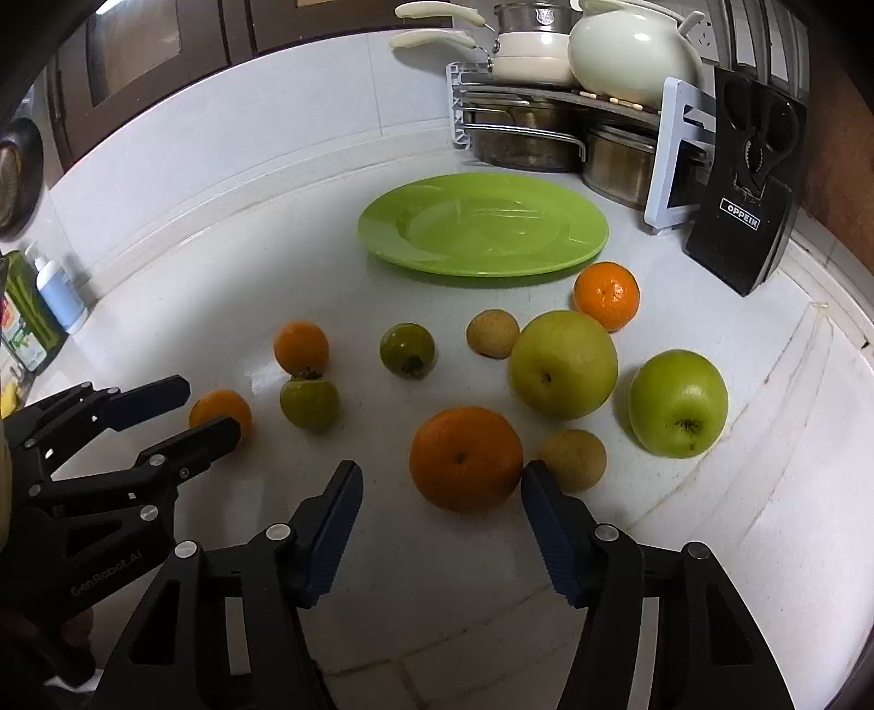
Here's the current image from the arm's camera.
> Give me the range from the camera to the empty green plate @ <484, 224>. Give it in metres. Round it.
Roughly 0.28 m
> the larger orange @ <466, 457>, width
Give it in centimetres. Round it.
Roughly 4 cm
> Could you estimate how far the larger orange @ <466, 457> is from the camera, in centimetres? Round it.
Roughly 11 cm
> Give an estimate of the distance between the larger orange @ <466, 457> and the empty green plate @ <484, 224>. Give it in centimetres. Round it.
Roughly 24 cm
